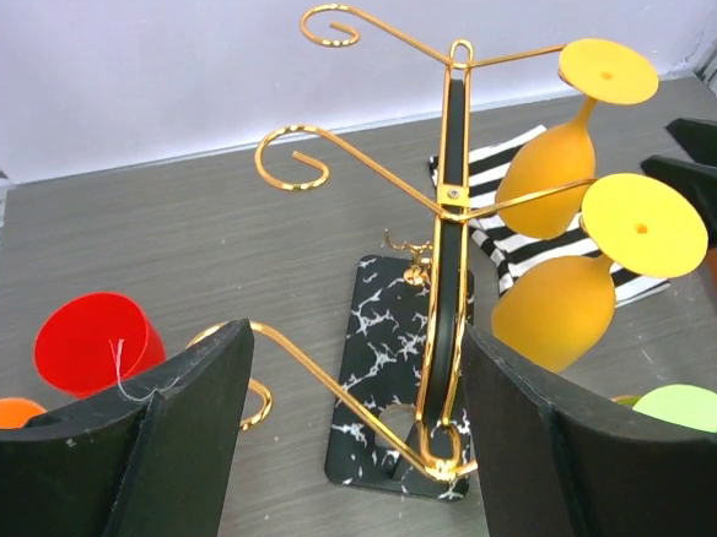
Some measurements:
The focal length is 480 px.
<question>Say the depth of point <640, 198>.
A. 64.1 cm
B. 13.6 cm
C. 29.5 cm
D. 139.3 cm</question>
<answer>C</answer>
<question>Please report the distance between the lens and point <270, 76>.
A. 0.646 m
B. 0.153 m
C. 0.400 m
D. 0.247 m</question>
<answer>A</answer>
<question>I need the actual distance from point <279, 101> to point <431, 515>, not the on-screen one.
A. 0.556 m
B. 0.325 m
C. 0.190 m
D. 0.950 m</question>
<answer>A</answer>
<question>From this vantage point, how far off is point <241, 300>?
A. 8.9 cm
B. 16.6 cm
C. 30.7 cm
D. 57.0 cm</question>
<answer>D</answer>
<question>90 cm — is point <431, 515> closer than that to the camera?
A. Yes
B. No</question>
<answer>A</answer>
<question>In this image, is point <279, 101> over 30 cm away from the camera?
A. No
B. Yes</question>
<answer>B</answer>
